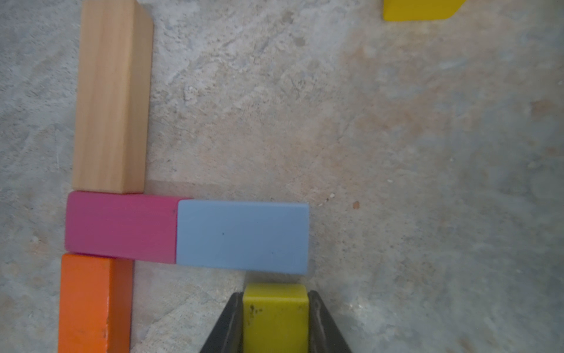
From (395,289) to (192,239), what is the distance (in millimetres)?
98

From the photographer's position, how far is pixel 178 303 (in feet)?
0.35

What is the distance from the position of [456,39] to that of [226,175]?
4.91 inches

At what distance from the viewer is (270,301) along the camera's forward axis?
81mm

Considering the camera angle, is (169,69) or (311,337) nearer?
(311,337)

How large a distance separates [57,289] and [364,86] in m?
0.20

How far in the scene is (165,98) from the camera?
0.360ft

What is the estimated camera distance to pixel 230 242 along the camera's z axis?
0.09 meters

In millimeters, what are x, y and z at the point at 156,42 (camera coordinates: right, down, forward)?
(-65, -76, 111)

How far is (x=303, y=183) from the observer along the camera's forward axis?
0.10m

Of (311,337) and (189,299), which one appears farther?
(189,299)

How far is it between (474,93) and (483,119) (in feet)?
0.04

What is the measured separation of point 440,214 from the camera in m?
0.09

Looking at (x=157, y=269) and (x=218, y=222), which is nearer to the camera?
(x=218, y=222)

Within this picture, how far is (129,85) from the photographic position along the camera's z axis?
0.10 metres

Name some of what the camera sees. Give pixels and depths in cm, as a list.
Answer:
- long orange block (92, 306): 9.9 cm
- yellow block (275, 317): 8.0 cm
- long plain wood block (111, 97): 9.8 cm
- magenta block (120, 226): 9.7 cm
- blue block (243, 237): 8.8 cm

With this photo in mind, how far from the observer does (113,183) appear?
0.10 m

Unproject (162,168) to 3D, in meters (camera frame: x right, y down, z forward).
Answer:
(-0.061, -0.009, 0.110)
